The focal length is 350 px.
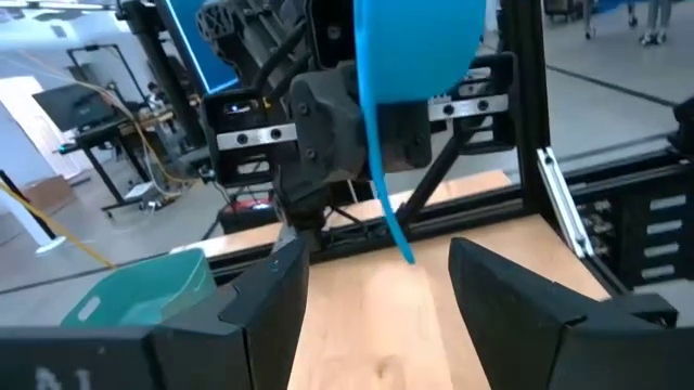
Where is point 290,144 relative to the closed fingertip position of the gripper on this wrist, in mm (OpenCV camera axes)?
(-46, -51, 101)

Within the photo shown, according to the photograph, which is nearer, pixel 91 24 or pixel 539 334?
pixel 539 334

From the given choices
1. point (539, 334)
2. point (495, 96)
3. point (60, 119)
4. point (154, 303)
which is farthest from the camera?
point (60, 119)

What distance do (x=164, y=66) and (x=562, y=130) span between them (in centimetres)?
246.0

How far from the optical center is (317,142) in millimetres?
188

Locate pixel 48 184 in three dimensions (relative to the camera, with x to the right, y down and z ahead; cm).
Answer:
(-361.5, -16.3, 416.1)

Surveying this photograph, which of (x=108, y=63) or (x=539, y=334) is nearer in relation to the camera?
(x=539, y=334)

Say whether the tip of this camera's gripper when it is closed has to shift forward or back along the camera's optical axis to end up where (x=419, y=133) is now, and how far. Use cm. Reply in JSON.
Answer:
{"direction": "forward", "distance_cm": 8.2}

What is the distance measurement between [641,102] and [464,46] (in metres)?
3.105

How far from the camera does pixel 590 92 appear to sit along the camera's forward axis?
9.303 feet

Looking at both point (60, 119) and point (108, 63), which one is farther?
point (108, 63)

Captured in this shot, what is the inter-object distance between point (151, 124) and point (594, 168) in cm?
425.5

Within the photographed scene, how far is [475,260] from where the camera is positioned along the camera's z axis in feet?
0.291

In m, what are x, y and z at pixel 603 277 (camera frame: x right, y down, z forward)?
(0.291, 0.091, 0.398)

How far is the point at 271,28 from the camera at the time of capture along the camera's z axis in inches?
15.15

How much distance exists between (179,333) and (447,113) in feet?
0.640

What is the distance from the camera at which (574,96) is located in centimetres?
287.6

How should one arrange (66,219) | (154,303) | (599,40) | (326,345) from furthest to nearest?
(66,219)
(599,40)
(154,303)
(326,345)

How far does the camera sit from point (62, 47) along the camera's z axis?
4192 millimetres

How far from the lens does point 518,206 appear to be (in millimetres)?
542

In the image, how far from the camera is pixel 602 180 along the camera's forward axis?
54.6 centimetres

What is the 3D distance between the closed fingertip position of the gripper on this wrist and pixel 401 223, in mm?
449

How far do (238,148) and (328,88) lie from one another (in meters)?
0.068

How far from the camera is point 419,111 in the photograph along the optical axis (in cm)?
18.9

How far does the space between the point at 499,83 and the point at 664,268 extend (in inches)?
22.09

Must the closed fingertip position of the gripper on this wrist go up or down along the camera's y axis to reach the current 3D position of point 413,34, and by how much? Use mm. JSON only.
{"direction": "up", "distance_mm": 77}

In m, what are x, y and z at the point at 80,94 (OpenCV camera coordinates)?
(-2.860, -1.102, 3.689)
